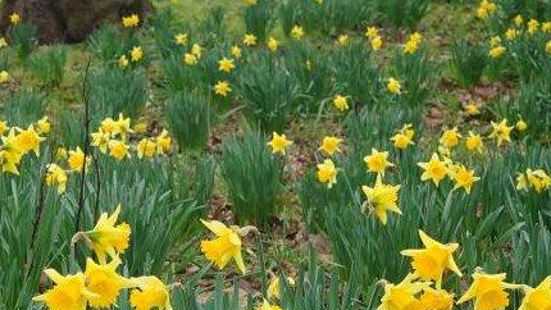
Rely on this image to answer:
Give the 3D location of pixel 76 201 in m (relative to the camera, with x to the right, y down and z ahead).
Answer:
(-0.60, 0.14, 2.87)

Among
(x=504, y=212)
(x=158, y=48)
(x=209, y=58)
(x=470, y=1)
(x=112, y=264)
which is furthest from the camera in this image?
(x=470, y=1)

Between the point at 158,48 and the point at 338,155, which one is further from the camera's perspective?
the point at 158,48

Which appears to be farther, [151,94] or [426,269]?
[151,94]

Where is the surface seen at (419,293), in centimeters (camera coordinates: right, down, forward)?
(27, 26, 181)

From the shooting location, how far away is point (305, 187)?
137 inches

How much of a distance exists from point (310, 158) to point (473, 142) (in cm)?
128

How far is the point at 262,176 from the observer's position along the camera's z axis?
3.59m

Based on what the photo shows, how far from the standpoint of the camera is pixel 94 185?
3.04 metres

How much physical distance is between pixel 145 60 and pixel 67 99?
2.24ft

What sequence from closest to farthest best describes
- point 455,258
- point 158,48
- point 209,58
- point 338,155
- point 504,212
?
point 455,258 < point 504,212 < point 338,155 < point 209,58 < point 158,48

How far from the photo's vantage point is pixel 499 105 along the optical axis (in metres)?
5.22

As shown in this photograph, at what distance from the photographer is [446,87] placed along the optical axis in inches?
256

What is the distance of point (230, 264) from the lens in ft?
11.0

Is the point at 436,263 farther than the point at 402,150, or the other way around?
the point at 402,150

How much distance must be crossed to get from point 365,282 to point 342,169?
86cm

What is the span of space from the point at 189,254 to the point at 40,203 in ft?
3.97

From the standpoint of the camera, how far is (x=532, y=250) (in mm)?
2114

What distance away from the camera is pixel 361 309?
2520 millimetres

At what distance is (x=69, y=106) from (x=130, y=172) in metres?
2.94

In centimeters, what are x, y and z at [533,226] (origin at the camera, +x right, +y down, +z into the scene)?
(65, 18, 240)

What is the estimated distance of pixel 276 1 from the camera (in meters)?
9.41

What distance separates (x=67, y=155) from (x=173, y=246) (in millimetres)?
729
